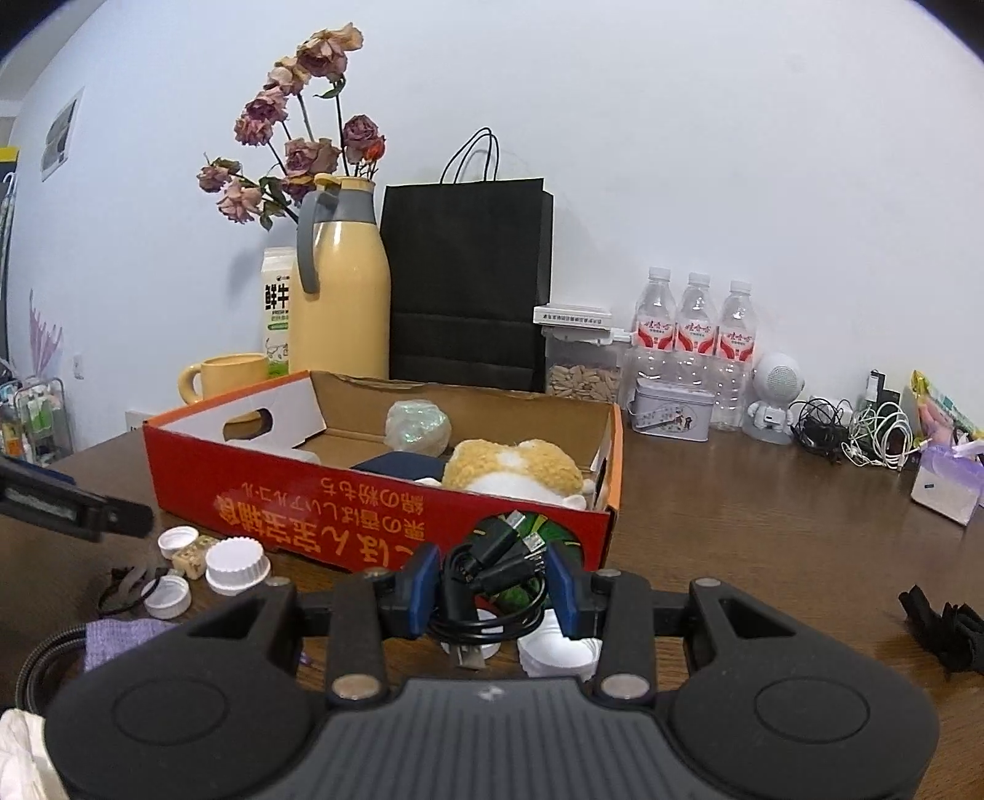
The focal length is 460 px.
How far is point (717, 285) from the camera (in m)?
0.614
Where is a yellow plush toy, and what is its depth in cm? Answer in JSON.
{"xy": [534, 471], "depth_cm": 29.5}
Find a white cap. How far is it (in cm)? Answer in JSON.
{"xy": [237, 565], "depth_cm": 22.0}
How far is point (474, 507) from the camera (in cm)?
20.7
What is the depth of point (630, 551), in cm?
30.0
